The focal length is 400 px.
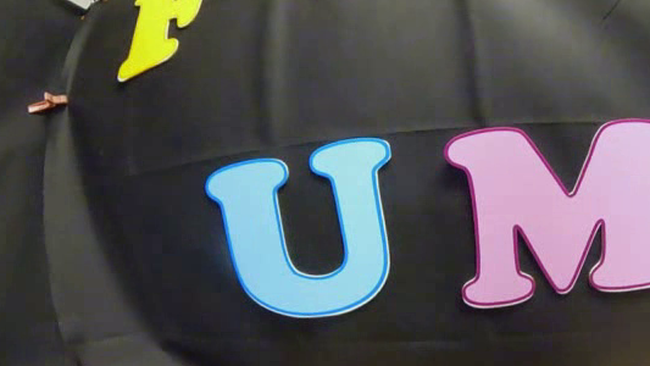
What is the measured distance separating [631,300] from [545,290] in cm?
15.6

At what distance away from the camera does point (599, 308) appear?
0.48 meters

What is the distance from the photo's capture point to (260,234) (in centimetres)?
67.5

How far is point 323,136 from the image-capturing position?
2.103 feet

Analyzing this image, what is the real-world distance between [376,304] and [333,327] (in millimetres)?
98

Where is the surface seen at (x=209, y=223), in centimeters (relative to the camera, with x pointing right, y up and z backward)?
(-22.1, -7.7, -71.4)

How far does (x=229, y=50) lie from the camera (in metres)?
0.70

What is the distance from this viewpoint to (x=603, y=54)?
1.577ft

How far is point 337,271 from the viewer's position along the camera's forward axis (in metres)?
0.63

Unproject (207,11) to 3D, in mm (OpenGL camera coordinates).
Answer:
(-271, 415, -735)

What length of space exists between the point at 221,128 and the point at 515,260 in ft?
1.87

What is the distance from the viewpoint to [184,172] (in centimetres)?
73.1

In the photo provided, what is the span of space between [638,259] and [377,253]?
0.43m

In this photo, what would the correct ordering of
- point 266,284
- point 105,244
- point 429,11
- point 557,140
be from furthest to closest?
1. point 105,244
2. point 266,284
3. point 429,11
4. point 557,140

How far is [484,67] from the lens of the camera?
21.74 inches

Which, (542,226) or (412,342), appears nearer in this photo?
(542,226)

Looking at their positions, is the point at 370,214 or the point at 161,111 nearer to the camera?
the point at 370,214

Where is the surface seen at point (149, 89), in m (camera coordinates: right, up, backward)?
(-0.389, 0.239, -0.768)

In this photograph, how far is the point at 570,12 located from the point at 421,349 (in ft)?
2.34

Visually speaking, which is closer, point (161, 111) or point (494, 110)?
point (494, 110)

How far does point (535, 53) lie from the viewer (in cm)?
52.4

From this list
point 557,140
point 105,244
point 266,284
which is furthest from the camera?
point 105,244

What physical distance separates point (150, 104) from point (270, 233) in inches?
16.53
